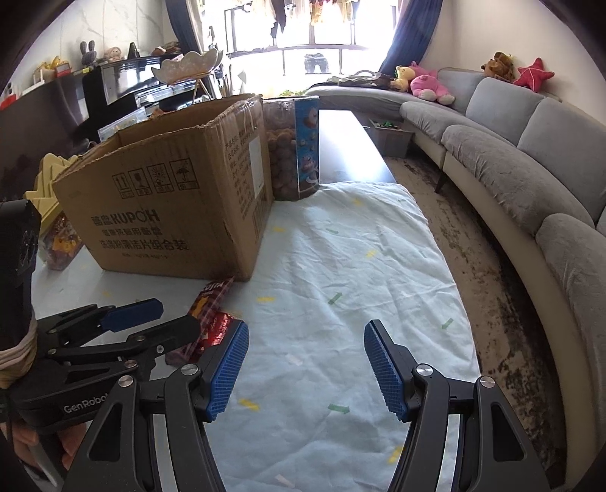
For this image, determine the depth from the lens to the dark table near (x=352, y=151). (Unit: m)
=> 0.458 m
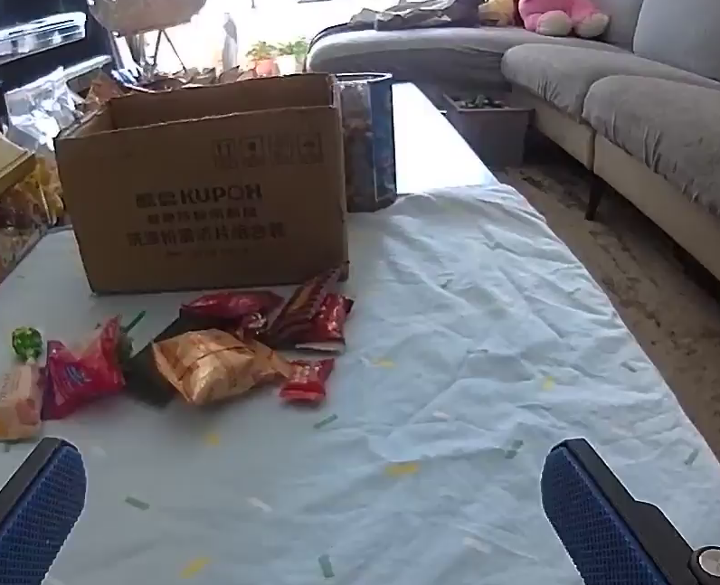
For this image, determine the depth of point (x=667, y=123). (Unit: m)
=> 0.961 m
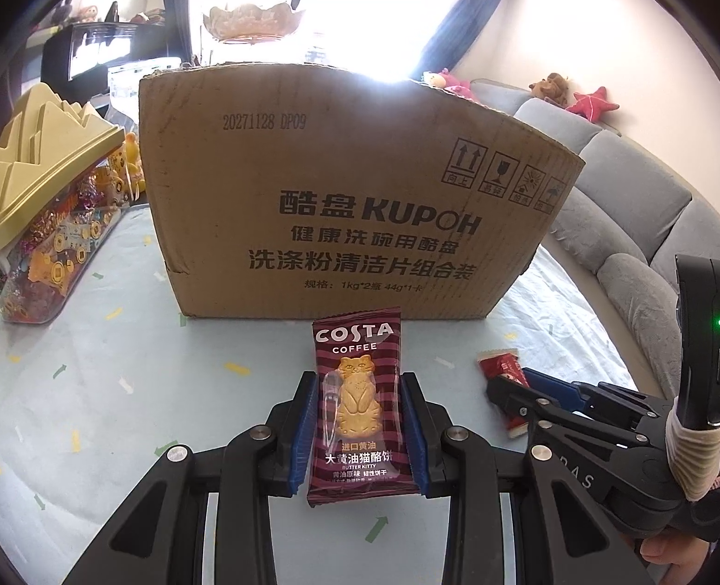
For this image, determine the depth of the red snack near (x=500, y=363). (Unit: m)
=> 0.172 m
